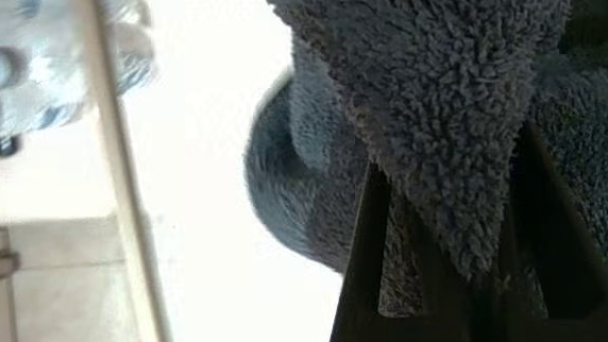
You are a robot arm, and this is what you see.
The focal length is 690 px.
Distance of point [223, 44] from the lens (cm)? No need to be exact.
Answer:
26
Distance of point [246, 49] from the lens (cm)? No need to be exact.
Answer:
26
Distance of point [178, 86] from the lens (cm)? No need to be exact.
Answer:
27
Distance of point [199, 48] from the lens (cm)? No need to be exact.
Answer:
27
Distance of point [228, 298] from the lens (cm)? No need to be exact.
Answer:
28
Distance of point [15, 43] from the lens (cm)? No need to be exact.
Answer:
61
